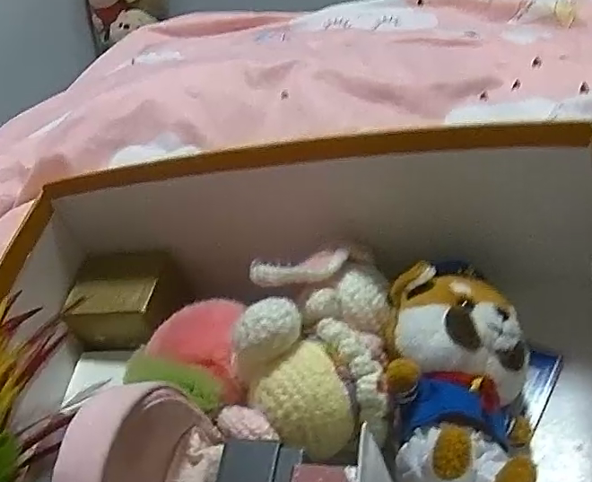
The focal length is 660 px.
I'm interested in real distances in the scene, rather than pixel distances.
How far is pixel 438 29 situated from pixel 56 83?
4.883 feet

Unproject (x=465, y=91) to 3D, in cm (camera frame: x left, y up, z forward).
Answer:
(-17.0, 15.9, 67.1)

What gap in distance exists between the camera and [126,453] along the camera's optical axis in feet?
0.737

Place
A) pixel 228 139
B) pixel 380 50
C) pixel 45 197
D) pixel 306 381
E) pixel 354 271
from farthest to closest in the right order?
pixel 380 50
pixel 228 139
pixel 45 197
pixel 354 271
pixel 306 381

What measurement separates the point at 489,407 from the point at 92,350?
0.759ft

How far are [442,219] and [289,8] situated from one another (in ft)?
6.484

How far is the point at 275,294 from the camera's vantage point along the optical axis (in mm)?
392

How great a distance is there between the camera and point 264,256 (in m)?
0.375

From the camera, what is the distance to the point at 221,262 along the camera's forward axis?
15.12 inches

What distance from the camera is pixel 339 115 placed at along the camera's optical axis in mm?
614

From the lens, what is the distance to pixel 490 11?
1.103 metres

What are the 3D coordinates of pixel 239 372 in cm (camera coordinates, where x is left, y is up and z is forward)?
(2.7, -6.0, 30.5)

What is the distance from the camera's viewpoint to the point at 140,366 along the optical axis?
1.042 ft

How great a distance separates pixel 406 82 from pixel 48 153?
35.6 cm

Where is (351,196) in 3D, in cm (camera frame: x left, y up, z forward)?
(-2.7, 2.3, 33.7)

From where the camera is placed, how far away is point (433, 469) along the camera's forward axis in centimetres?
23.8

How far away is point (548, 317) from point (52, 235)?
280mm

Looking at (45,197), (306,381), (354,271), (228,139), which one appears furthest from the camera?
(228,139)

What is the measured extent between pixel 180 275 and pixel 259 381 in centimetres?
12.5

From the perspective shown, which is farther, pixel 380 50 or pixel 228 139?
pixel 380 50

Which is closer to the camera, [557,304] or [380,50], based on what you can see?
[557,304]

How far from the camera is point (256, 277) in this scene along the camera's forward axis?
0.302 m
